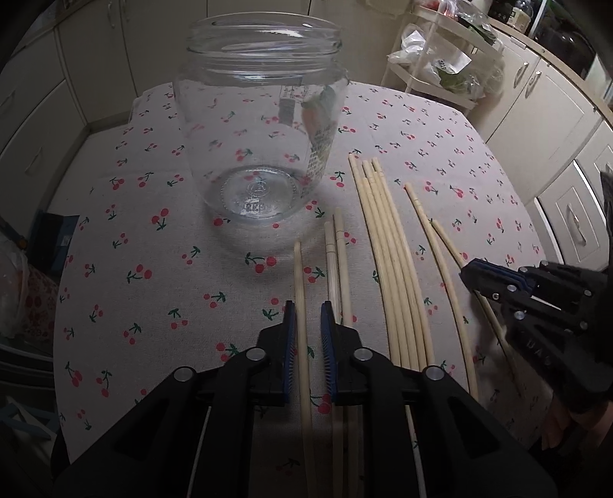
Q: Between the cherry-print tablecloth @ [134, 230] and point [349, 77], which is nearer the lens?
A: cherry-print tablecloth @ [134, 230]
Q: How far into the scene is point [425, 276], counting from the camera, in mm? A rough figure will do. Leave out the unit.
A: 154
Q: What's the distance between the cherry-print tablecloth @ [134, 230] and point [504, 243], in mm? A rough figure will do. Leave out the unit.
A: 334
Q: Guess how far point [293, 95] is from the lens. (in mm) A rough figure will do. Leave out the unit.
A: 75
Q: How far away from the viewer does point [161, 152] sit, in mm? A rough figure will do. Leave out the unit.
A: 171
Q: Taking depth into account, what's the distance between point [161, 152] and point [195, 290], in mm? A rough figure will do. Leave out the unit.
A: 137
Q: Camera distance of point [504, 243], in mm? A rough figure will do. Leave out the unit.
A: 184
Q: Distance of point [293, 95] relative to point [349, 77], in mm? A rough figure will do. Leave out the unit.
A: 1004
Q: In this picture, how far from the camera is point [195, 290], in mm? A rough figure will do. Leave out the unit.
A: 126
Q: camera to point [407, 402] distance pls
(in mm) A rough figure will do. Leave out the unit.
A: 63
